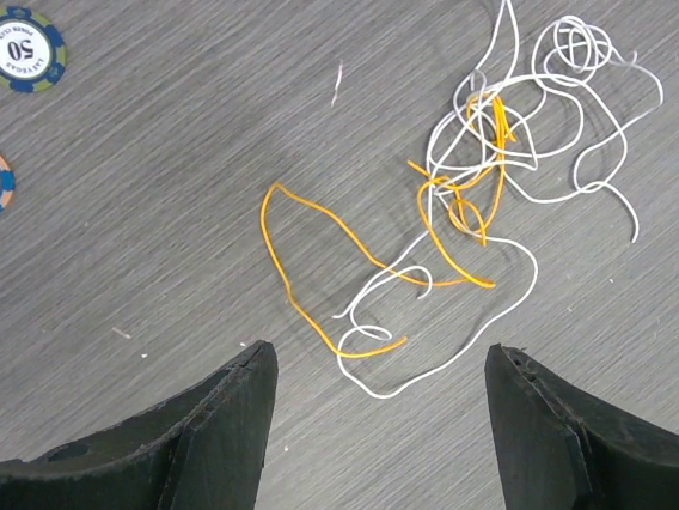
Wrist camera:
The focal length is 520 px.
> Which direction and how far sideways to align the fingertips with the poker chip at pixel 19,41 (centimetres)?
18.6 cm left
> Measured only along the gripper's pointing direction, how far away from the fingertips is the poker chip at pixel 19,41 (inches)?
7.0 in
